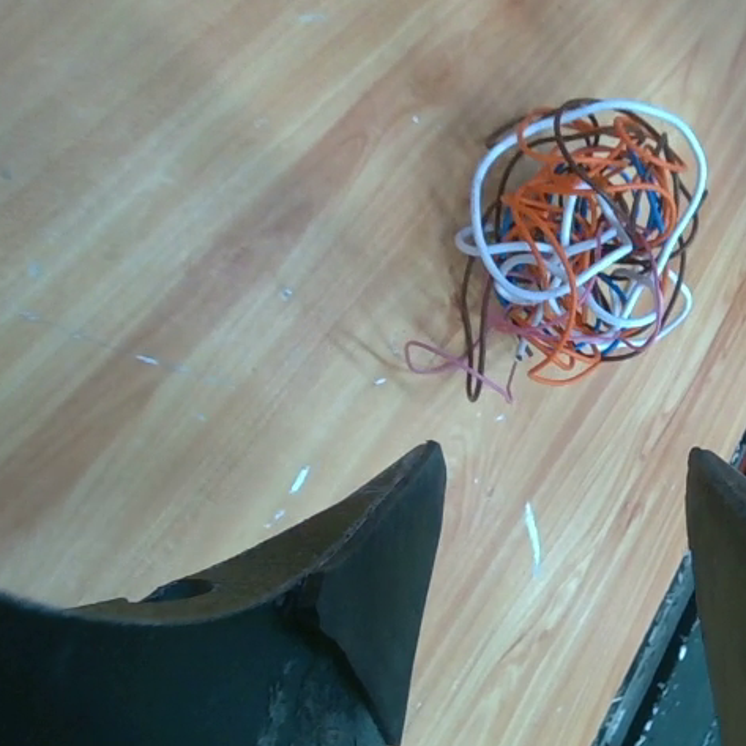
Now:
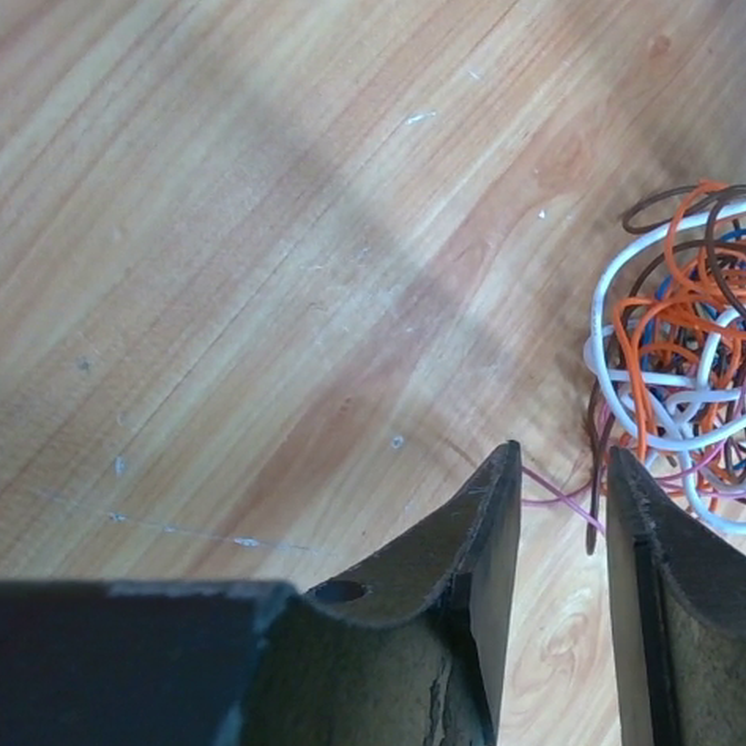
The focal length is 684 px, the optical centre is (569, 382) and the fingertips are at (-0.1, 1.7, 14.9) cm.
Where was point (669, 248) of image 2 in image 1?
[525, 146]
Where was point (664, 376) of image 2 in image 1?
[531, 242]
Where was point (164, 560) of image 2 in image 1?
[72, 364]
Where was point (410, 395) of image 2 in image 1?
[298, 254]
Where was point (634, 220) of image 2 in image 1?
[493, 140]
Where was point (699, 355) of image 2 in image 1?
[560, 214]
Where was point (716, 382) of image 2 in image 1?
[577, 234]
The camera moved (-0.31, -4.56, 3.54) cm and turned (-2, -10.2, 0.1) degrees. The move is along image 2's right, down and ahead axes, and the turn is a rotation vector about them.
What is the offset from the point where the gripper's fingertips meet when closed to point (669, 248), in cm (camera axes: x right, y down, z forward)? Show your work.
Same point in image 1: (525, 146)
Lens distortion: small
Without the rotation = (525, 146) rotated by (2, 10.2, -0.1) degrees = (647, 118)
Disparity in y = 118 - 248 = -130 px
Pixels from centre = 118 - 382 = -264 px
Depth = (focal length * move down - pixels from centre * move ahead) / disparity = (684 * (-4.56) - (-264) * 3.54) / (-130) = (-3119.04 - (-934.56)) / (-130) = -2184.48 / (-130) = 16.8 cm
Right of the camera = (x - centre x) * depth / focal length = (669 - 569) * 16.8 / 684 = 2.5 cm
Down from the camera = (y - centre y) * depth / focal length = (248 - 382) * 16.8 / 684 = -3.3 cm
From the fingertips = (right, down, depth) - fingertips = (2.5, -3.3, 16.8) - (-0.1, 1.7, 14.9) = (2.6, -5.0, 1.9) cm
Between the fingers? no
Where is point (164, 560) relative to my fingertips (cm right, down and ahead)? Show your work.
Same point in image 1: (72, 364)
Lens distortion: small
Without the rotation = (72, 364) rotated by (2, 10.2, -0.1) degrees = (238, 344)
Disparity in y = 344 - 560 = -216 px
Pixels from centre = 344 - 382 = -38 px
Depth = (focal length * move down - pixels from centre * move ahead) / disparity = (684 * (-4.56) - (-38) * 3.54) / (-216) = (-3119.04 - (-134.52)) / (-216) = -2984.52 / (-216) = 13.8 cm
Right of the camera = (x - centre x) * depth / focal length = (164 - 569) * 13.8 / 684 = -8.2 cm
Down from the camera = (y - centre y) * depth / focal length = (560 - 382) * 13.8 / 684 = 3.6 cm
From the fingertips = (right, down, depth) - fingertips = (-8.2, 3.6, 13.8) - (-0.1, 1.7, 14.9) = (-8.1, 1.9, -1.1) cm
Between the fingers? no
